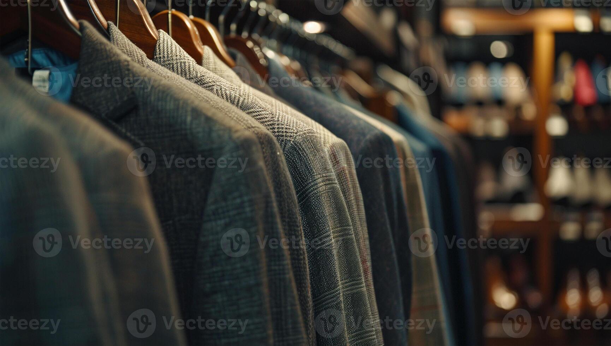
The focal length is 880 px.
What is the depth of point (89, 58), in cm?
118.1
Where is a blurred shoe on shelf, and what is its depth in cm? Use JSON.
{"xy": [498, 288], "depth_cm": 300.9}
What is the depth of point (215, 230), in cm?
115.7
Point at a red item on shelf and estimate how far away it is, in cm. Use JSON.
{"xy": [584, 85], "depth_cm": 298.8}
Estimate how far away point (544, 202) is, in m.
2.93
